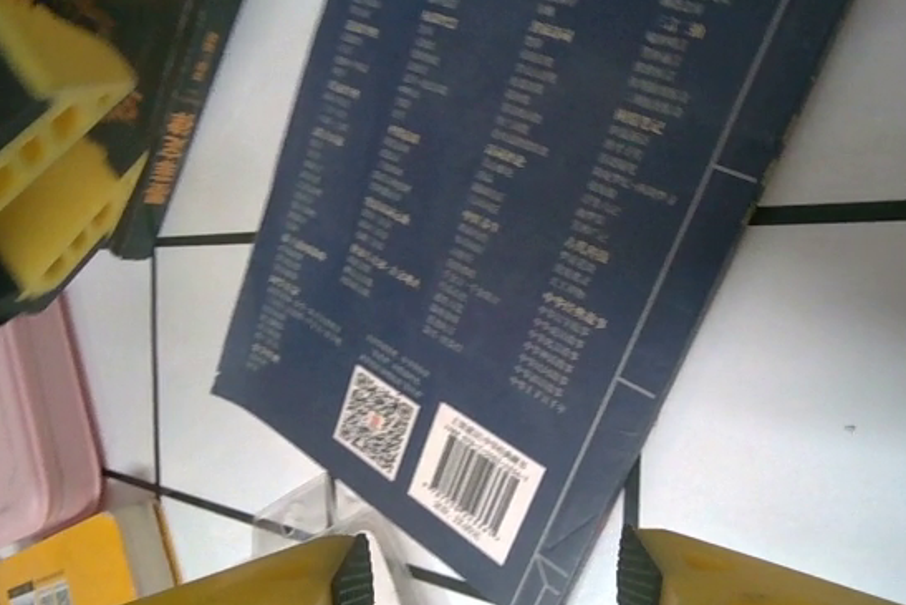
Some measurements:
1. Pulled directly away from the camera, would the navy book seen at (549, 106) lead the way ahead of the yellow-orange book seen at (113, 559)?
No.
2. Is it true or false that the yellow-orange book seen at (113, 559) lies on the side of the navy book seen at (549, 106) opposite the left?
False.
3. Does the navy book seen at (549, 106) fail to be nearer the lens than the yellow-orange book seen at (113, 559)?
No.
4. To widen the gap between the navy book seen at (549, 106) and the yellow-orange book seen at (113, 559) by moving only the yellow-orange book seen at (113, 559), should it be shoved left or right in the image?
Left.
